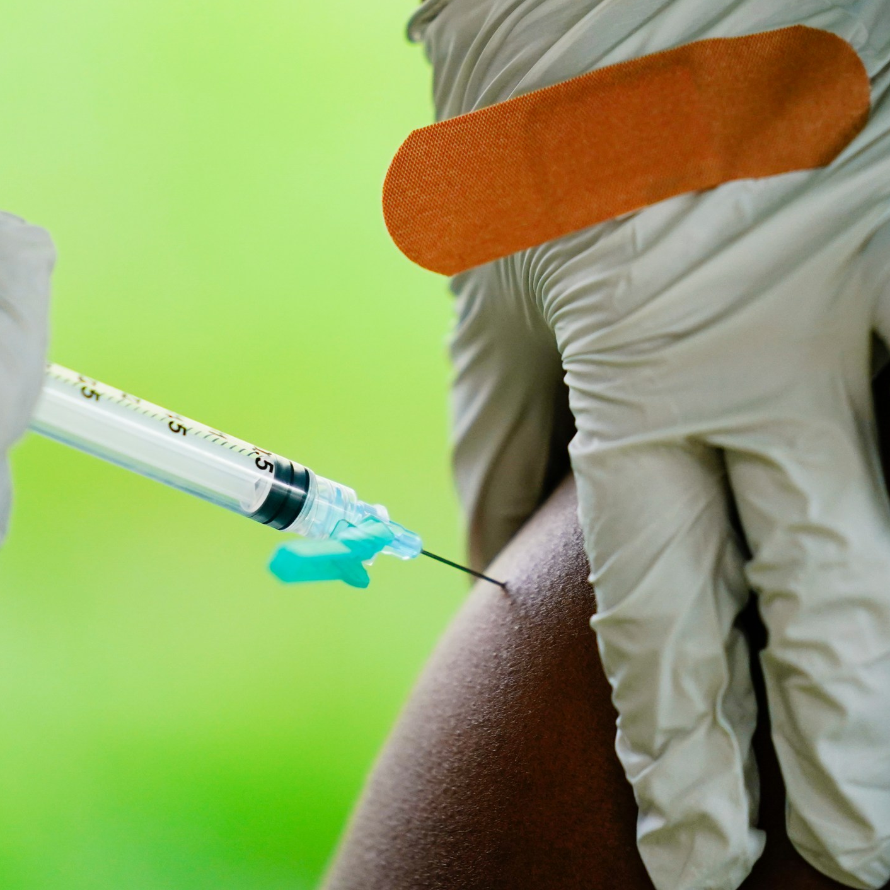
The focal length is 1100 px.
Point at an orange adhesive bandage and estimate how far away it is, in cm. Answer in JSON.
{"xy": [620, 142], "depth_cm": 16.3}
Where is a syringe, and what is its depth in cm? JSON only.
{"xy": [142, 437], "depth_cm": 16.8}
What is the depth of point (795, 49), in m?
0.157
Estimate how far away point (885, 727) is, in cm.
13.8
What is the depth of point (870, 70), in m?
0.154
